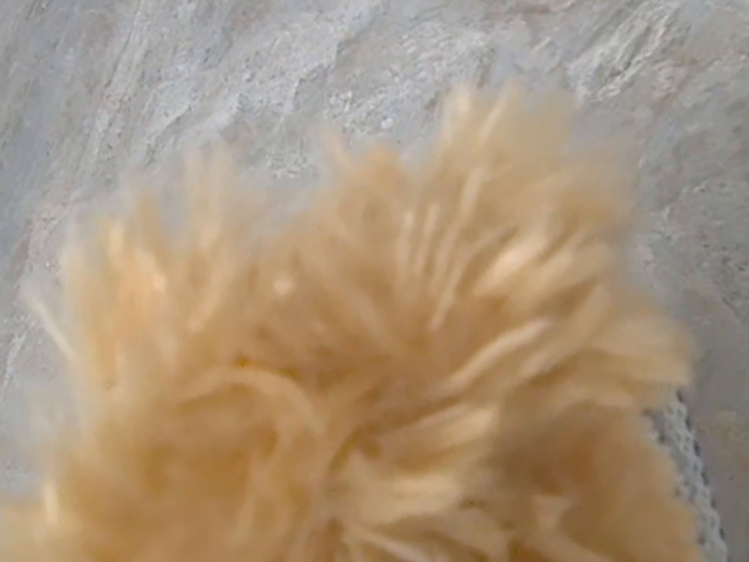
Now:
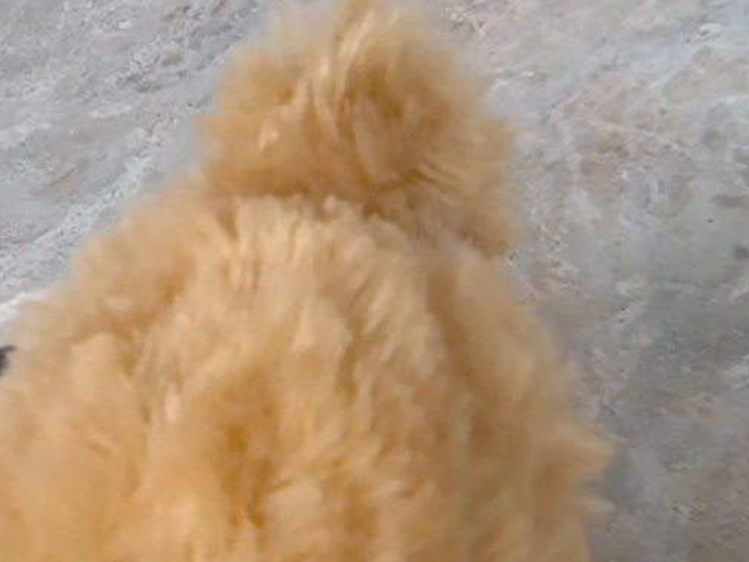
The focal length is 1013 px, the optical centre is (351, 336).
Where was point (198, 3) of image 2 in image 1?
[458, 82]
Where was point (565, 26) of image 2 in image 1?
out of view
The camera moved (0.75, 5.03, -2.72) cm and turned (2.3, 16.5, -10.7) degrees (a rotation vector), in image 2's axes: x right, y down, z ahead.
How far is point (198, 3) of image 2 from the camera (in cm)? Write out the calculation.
Same point in image 1: (458, 82)
Lens distortion: small, but non-square pixels can throw off triangulation
Depth ≈ 40.4 cm
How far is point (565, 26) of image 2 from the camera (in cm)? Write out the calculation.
Same point in image 1: out of view, so can't triangulate
Depth ≈ 34.4 cm
